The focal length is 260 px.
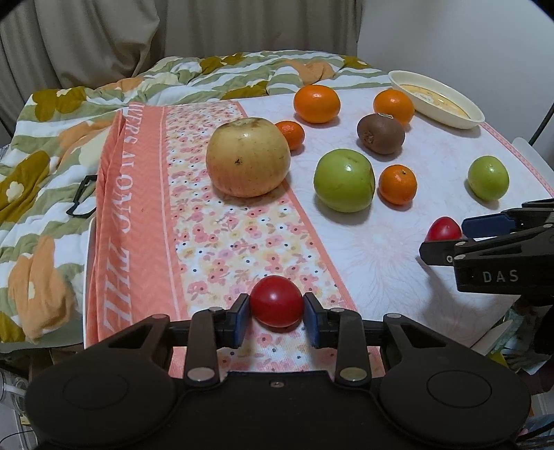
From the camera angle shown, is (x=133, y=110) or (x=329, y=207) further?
(x=133, y=110)

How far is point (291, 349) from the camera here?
0.501ft

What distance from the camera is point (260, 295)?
0.150 meters

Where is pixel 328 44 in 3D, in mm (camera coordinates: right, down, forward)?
(318, -1226, 1249)

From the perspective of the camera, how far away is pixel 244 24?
40.24 inches

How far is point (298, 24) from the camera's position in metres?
1.106

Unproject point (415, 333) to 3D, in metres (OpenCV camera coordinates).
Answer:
(0.053, 0.036, 0.086)

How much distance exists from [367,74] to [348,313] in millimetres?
1135

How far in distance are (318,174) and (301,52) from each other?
4.223ft

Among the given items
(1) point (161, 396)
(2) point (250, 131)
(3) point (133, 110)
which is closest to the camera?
(1) point (161, 396)

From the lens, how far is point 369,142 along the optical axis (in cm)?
25.6

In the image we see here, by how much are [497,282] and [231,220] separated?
19.4cm

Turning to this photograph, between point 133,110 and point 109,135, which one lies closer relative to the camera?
point 109,135

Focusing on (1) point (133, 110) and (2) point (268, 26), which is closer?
(1) point (133, 110)

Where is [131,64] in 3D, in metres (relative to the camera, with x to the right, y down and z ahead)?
(-0.733, -0.885, 0.915)

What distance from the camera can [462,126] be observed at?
0.314m

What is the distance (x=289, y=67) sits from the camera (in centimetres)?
77.8

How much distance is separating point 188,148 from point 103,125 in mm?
627

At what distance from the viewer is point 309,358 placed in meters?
0.149

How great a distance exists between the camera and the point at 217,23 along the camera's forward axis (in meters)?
0.979

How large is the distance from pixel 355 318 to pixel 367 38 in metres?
1.580

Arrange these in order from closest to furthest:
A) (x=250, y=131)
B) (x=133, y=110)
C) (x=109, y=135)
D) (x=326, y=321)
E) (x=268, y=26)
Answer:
1. (x=326, y=321)
2. (x=250, y=131)
3. (x=109, y=135)
4. (x=133, y=110)
5. (x=268, y=26)

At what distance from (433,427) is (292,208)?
0.642ft
